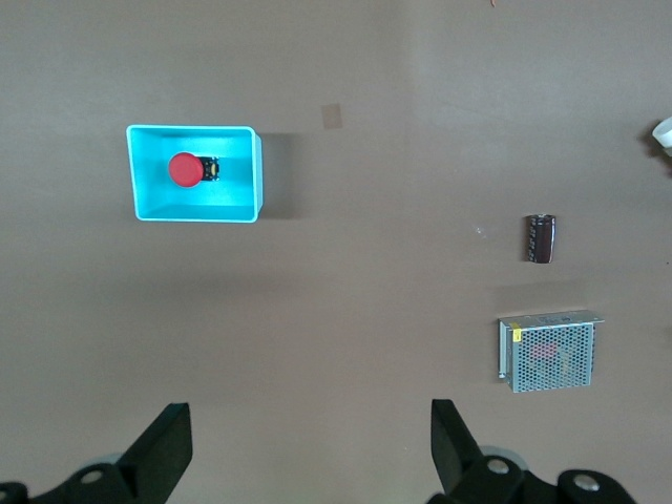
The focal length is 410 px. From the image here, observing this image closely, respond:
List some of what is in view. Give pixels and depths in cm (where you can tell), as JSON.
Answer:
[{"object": "cyan box", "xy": [249, 169]}, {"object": "red button", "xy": [186, 169], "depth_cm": 44.8}]

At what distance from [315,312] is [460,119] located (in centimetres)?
31.9

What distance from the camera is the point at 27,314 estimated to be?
1.886ft

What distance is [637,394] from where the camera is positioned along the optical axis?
1.984ft

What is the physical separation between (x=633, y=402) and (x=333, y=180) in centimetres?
55.9

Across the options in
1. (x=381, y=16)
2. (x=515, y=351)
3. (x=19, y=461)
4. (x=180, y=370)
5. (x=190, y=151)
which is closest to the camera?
(x=381, y=16)

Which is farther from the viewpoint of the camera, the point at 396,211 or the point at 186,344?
the point at 186,344

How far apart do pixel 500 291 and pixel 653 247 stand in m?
0.213

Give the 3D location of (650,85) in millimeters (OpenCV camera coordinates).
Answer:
(383, -210, 497)

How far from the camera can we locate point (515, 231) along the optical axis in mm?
544

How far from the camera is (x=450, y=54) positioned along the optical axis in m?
0.489

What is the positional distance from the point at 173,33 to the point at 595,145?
543 mm

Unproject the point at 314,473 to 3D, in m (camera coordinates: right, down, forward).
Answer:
(-0.039, 0.344, 0.643)

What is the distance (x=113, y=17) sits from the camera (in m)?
0.481

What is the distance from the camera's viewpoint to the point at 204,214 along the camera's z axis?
1.621ft

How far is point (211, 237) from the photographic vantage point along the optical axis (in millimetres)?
548

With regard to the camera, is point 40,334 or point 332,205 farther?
point 40,334

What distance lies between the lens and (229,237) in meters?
0.548
